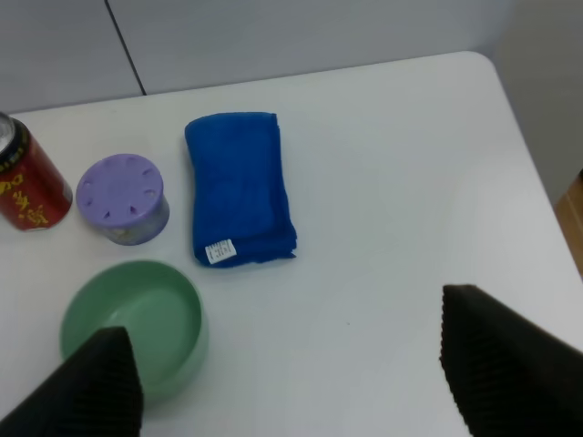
Prompt: Tell me how far into the scene the purple container at pixel (121, 199) sits, measured from the camera. Measure in cm.
Response: 50.0

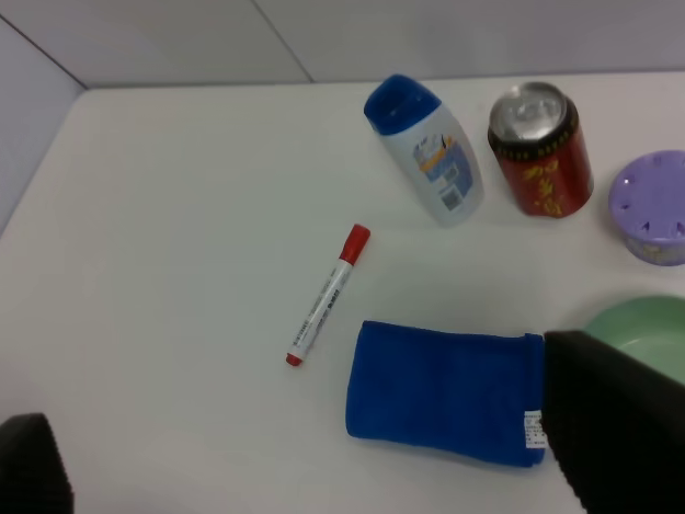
Prompt: Tell me how far into the scene the spot at (41, 48) sits, measured from the camera. Measure in cm.
Response: 99.4

